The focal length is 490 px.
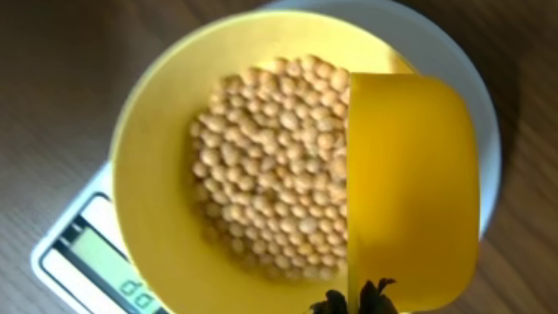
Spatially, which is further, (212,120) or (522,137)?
(522,137)

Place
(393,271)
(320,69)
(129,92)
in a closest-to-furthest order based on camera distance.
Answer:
(393,271), (320,69), (129,92)

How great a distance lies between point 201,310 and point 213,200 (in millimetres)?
45

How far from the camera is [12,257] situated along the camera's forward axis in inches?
10.77

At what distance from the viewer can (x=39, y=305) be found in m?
0.275

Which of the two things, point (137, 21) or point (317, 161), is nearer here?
point (317, 161)

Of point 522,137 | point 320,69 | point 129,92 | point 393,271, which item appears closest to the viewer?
point 393,271

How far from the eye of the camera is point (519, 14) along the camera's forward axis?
223 millimetres

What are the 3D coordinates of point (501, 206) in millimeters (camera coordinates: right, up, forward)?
(113, -25, 236)

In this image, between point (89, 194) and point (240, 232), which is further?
point (89, 194)

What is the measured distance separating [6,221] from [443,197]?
0.244 meters

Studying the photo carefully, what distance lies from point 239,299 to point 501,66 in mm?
163

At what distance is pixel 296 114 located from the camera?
0.650 ft

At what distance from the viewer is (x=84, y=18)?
0.251 metres

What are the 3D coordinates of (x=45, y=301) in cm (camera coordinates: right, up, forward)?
(-12.3, -7.7, 27.5)

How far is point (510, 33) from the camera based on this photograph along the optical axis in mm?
225

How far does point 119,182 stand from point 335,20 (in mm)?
92

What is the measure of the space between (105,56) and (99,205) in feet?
0.240

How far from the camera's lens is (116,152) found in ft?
0.564

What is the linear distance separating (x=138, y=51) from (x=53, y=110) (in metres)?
0.053

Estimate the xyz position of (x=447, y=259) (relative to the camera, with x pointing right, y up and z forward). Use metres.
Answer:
(0.038, -0.023, 0.106)

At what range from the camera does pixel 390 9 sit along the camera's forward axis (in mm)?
199

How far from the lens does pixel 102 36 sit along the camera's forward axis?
0.251 meters
